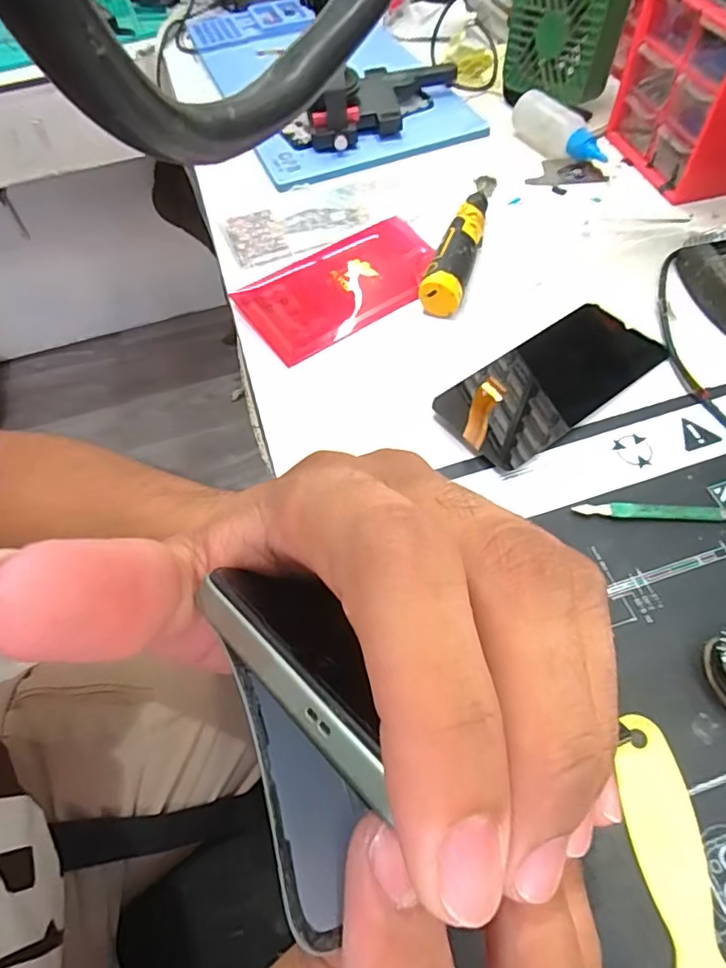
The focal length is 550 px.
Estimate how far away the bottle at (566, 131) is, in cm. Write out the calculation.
Edges: (519, 98), (607, 162)
Actual size parallel to the image plane ≈ 9.9 cm
Size in the image = √((607 − 519)² + (162 − 98)²) = 109 px
Distance from the camera = focal length × actual size ÷ size in the image = 550 × 9.9 ÷ 109 = 50.0 cm
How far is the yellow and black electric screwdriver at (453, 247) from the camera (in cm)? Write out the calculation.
Edges: (481, 177), (433, 317)
Actual size parallel to the image plane ≈ 11.6 cm
Size in the image = √((481 − 433)² + (317 − 177)²) = 148 px
Distance from the camera = focal length × actual size ÷ size in the image = 550 × 11.6 ÷ 148 = 43.1 cm
